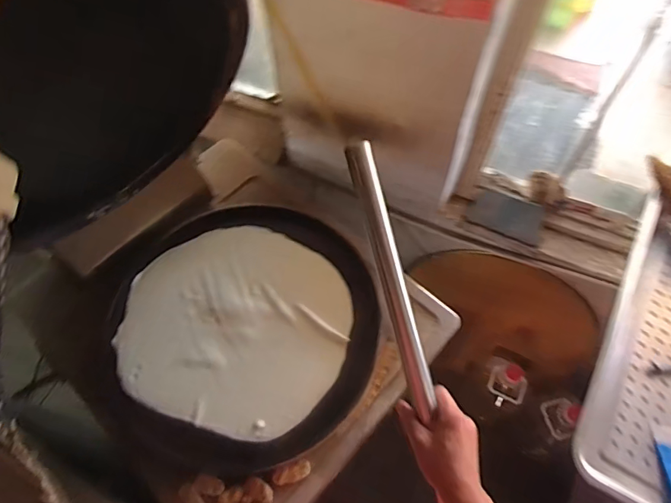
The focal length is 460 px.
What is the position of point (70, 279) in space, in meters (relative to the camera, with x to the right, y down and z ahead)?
(-0.553, 0.059, 0.968)

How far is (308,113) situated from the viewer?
1.12 meters

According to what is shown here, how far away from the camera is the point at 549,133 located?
104.4cm

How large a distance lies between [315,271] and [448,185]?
0.40 m

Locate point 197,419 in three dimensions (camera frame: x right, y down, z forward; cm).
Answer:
(-25.0, 30.3, 83.7)

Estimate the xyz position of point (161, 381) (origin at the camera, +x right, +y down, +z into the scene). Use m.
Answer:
(-0.328, 0.245, 0.871)

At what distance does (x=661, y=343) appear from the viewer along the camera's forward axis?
0.80 meters

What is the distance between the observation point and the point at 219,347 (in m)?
0.91

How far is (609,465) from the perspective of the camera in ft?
2.30

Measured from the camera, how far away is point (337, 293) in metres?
0.95

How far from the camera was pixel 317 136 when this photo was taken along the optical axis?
1.19m

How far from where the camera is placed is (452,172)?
1.07 meters

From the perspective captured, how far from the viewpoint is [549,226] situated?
1.14m

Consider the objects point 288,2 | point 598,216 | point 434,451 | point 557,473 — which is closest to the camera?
point 434,451

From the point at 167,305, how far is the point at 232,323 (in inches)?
5.47

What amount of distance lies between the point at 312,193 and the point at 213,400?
0.62 meters

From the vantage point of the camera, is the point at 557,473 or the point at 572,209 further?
the point at 557,473

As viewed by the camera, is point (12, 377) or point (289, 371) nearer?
point (289, 371)

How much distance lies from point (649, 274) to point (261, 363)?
2.454 feet

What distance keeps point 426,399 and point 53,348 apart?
85.9 cm

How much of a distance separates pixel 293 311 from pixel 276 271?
0.311ft

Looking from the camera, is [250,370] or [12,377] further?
[12,377]

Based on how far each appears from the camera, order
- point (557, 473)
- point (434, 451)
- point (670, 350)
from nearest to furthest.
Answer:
1. point (434, 451)
2. point (670, 350)
3. point (557, 473)
